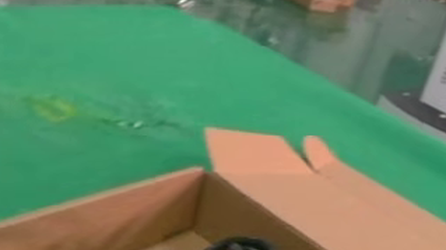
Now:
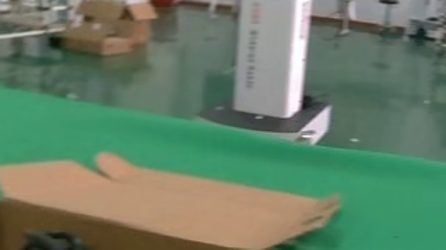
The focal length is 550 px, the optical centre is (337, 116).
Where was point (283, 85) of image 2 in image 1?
out of view
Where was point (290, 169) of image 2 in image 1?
out of view
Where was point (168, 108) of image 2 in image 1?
[354, 77]
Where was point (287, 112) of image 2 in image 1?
out of view
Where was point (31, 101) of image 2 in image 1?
[251, 50]
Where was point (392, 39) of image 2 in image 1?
out of view
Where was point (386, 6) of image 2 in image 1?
out of view
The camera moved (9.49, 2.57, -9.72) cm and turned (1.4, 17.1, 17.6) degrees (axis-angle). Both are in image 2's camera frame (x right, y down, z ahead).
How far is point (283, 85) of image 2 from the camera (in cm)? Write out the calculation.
Match in image 1: out of view, so can't triangulate
Estimated depth ≈ 258.9 cm
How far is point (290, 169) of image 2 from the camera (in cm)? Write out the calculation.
Match in image 1: out of view, so can't triangulate
Estimated depth ≈ 73.0 cm
